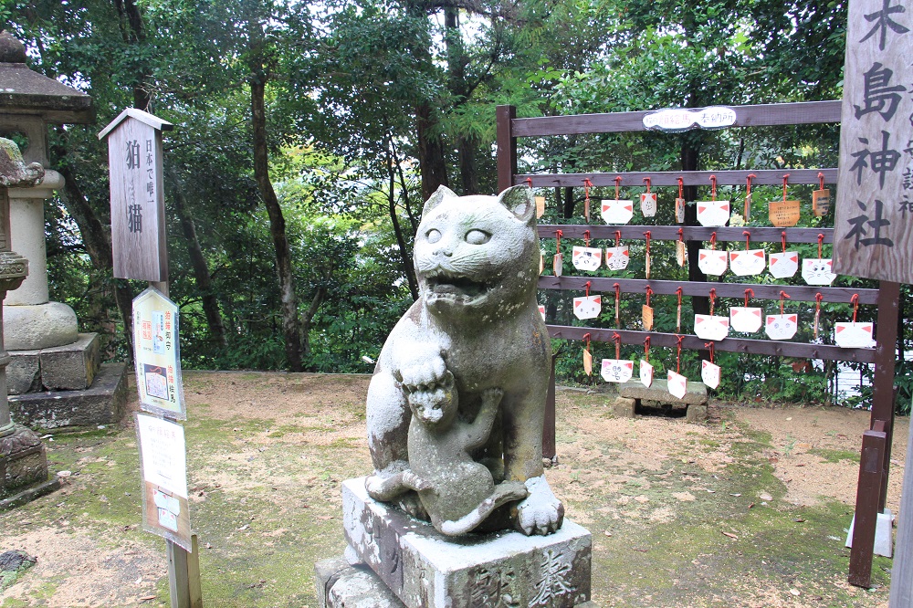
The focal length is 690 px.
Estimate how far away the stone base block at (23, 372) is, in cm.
588.7
